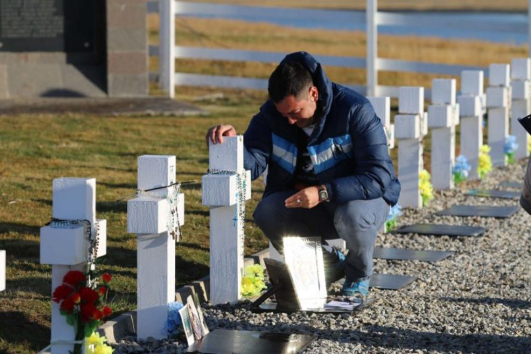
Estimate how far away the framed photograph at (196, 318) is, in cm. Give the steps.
Edges: (190, 295), (202, 338)
True span ≈ 20.5 cm
Span in pixels = √((202 - 190)² + (338 - 295)²) = 45 px
Focal length ≈ 1530 px
Distance = focal length × true span / span in pixels = 1530 × 20.5 / 45 = 697.0 cm
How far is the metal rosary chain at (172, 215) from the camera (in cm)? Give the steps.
Edges: (175, 182), (176, 242)
True span ≈ 27.0 cm
Span in pixels = √((176 - 175)² + (242 - 182)²) = 60 px
Distance = focal length × true span / span in pixels = 1530 × 27.0 / 60 = 688.5 cm
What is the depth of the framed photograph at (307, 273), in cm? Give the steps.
Edges: (301, 237), (309, 310)
True span ≈ 38.6 cm
Span in pixels = √((309 - 301)² + (310 - 237)²) = 73 px
Distance = focal length × true span / span in pixels = 1530 × 38.6 / 73 = 809.0 cm
